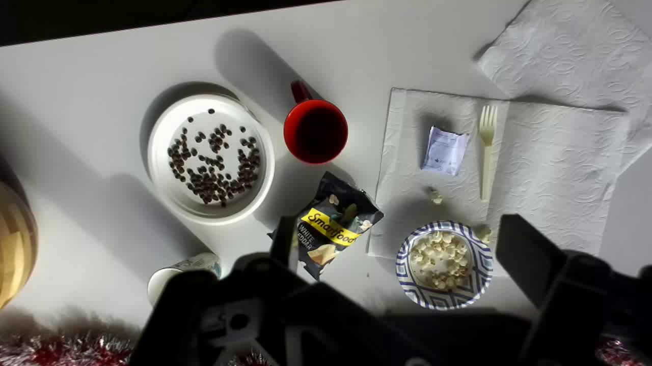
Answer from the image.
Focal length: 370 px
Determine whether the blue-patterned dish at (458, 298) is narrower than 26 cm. yes
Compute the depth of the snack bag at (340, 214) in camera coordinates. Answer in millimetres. 581 mm
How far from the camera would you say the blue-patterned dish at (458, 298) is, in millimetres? 599 mm
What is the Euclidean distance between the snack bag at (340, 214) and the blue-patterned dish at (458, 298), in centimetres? 23.4 cm
